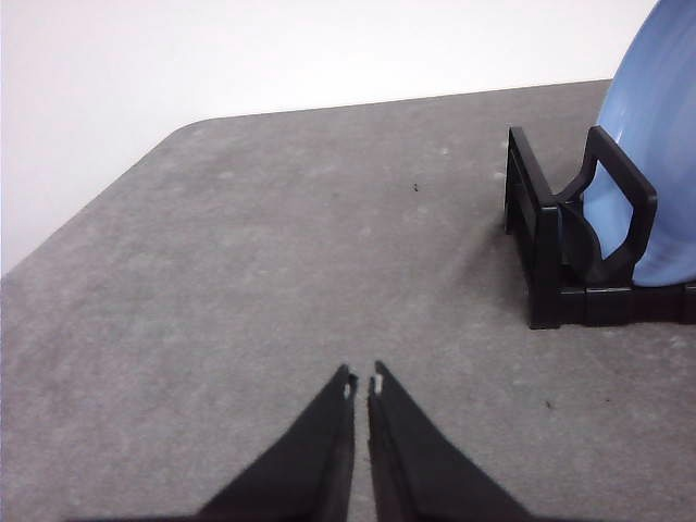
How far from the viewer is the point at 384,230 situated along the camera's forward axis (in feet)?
1.33

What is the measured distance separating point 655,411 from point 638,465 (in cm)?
3.3

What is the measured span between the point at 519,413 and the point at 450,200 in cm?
22.8

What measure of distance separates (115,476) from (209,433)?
47mm

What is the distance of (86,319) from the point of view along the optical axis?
0.35 m

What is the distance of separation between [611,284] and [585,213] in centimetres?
9.2

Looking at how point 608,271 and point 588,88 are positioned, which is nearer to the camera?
point 608,271

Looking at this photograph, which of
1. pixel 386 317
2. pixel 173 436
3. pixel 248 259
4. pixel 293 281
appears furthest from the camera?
pixel 248 259

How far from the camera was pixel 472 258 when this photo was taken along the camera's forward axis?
0.35m

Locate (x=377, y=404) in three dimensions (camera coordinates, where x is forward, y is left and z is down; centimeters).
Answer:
(10.4, -0.3, 3.0)

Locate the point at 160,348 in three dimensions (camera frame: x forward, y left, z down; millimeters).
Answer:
(318, 129, 57)

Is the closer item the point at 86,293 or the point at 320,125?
the point at 86,293

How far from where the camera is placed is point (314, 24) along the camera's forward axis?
0.65 metres

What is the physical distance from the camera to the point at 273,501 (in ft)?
0.23

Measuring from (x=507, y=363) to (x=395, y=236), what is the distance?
155 millimetres

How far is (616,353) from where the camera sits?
26.6cm

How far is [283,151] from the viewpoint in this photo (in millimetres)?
593

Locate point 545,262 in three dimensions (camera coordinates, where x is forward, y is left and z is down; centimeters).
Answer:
(26.8, -9.9, 0.1)

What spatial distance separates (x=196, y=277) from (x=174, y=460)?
0.16m

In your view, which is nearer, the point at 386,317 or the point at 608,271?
the point at 608,271

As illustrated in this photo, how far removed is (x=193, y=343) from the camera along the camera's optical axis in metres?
0.32

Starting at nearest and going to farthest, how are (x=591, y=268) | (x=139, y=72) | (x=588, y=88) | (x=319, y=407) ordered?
(x=319, y=407)
(x=591, y=268)
(x=588, y=88)
(x=139, y=72)

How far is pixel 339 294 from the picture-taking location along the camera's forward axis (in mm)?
340
